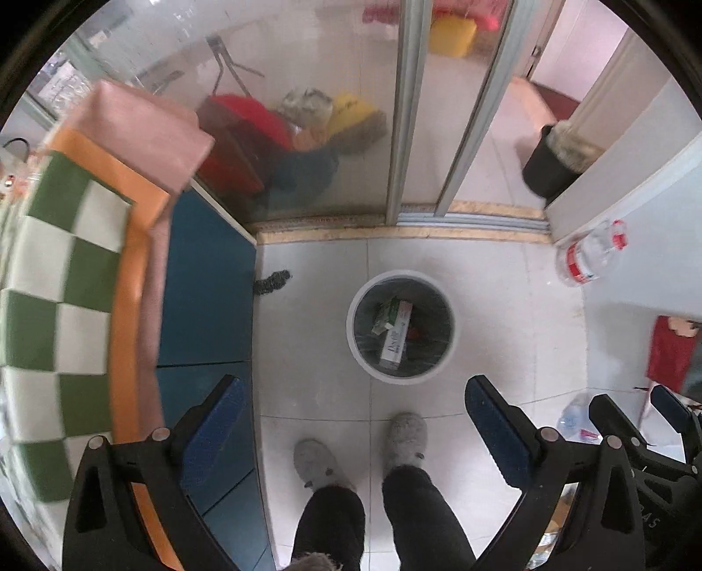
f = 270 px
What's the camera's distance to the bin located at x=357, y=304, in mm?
Approx. 582 millimetres.

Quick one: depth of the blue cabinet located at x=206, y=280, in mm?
Approx. 513 millimetres.

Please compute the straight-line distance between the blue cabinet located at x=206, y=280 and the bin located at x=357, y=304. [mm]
Approx. 334 millimetres.

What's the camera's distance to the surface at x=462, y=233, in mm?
Approx. 872 millimetres.

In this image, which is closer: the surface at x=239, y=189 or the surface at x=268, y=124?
The surface at x=268, y=124.

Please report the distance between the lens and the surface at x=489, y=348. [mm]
Approx. 799 millimetres.

